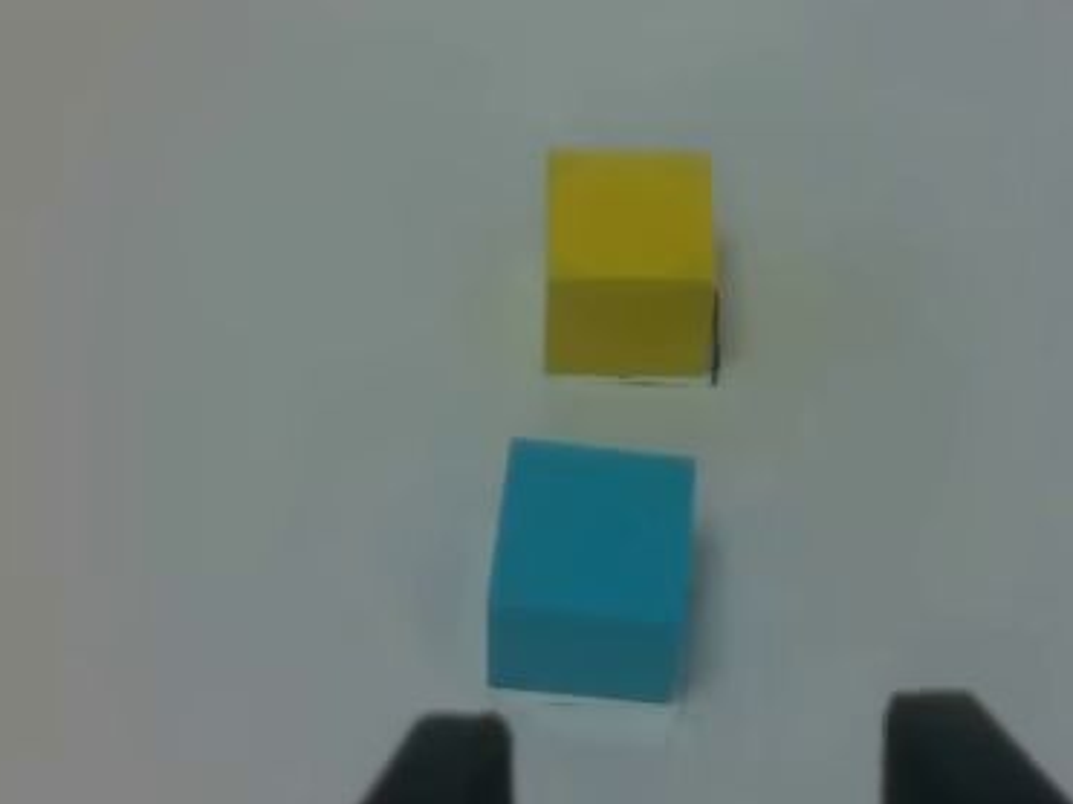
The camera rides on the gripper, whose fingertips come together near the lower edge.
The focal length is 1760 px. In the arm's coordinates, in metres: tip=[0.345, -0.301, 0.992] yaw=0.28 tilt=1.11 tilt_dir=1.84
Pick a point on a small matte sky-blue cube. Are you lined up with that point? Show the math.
Small matte sky-blue cube: at (594, 565)
Spot straight below the gripper: below the image
Offset right in the image ~ 0.005 m
Offset up in the image ~ 0.150 m
Image right, in the arm's axes = (cos(yaw), sin(yaw)) = (cos(0.28), sin(0.28)) = (0.961, 0.276)
Image up, in the arm's axes = (-sin(yaw), cos(yaw)) = (-0.276, 0.961)
Move = offset right * image right + offset up * image up = 0.005 * (0.961, 0.276) + 0.150 * (-0.276, 0.961) = (-0.037, 0.146) m
Target = tip + move = (0.345, -0.301) + (-0.037, 0.146) = (0.308, -0.155) m
Distance to move = sqrt((-0.037)**2 + 0.146**2) = 0.151 m
Lined up (within 0.02 m)? 0.151 >= 0.02, so no
